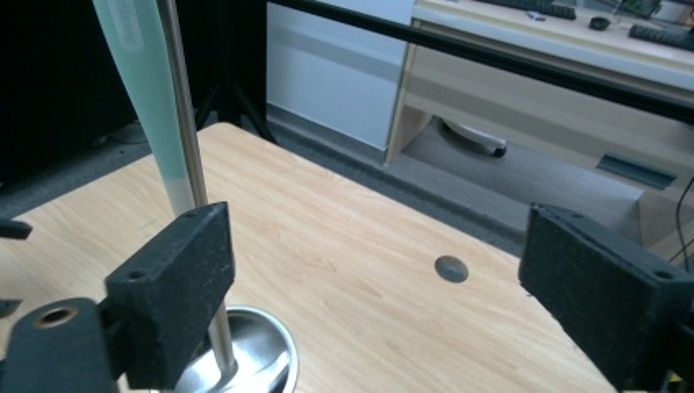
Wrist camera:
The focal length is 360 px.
The distance from the camera to point (518, 162) comes out to 193 cm.
Between point (406, 275) and point (162, 267), the nearer to the camera turns out to be point (162, 267).
Point (393, 266) and point (162, 267) sit about 46 cm from each other.
The estimated depth of point (388, 120) from the camera is 163 cm.
The camera sees point (393, 266) at a depth of 51 cm.
From the look of it, point (360, 67) is 157 cm from the camera.
The estimated distance from point (360, 67) to point (518, 162) is 102 cm.
